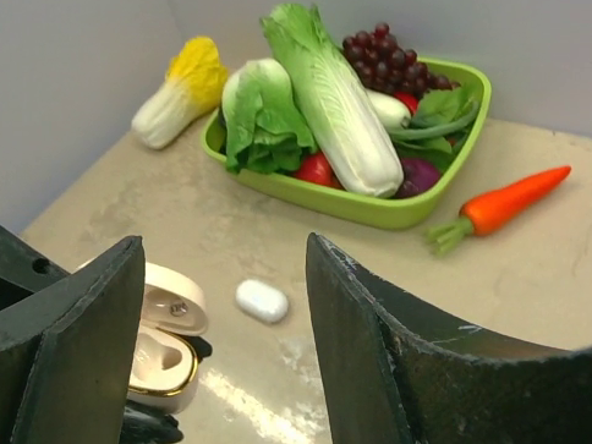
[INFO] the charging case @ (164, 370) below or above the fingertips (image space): below
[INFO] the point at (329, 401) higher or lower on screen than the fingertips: lower
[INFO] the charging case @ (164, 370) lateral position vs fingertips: left 0.02 m
